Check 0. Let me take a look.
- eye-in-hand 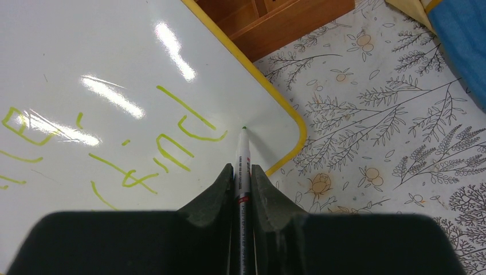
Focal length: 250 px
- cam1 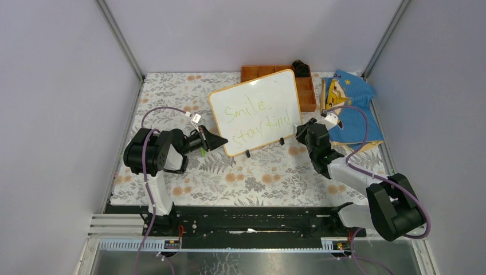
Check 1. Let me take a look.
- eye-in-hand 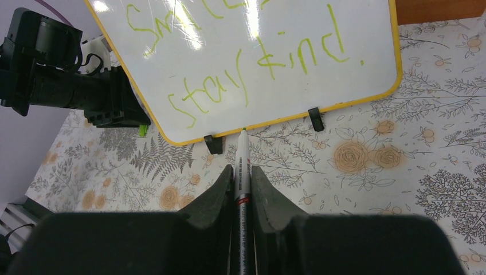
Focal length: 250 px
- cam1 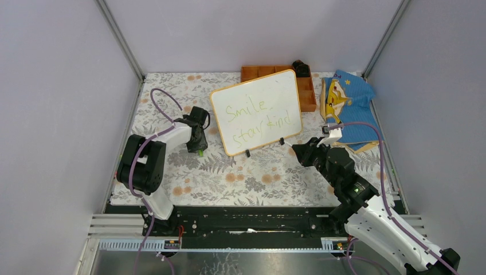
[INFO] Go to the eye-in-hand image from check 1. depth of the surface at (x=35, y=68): 31.5 centimeters.
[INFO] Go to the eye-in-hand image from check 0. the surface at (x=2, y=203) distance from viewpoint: 22.0 centimeters.
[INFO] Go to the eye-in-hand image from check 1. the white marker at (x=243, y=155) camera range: 14.6 centimeters.
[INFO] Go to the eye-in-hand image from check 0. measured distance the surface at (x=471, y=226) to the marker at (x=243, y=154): 16.9 centimeters.
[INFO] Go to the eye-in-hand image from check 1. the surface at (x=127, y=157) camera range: 50.0 centimeters.
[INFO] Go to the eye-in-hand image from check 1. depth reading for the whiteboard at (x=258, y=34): 29.2 centimeters.
